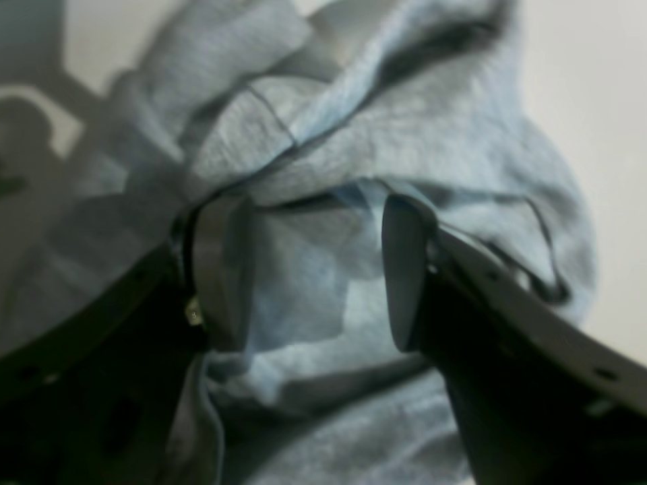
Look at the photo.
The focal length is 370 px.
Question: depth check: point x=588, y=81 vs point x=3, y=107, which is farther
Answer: point x=588, y=81

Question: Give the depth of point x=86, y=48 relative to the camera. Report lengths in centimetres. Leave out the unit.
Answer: 11.1

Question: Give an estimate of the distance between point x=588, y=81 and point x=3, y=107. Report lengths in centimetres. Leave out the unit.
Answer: 23.3

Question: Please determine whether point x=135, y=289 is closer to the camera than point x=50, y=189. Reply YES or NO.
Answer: YES.

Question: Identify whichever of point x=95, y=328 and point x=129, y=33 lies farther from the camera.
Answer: point x=129, y=33

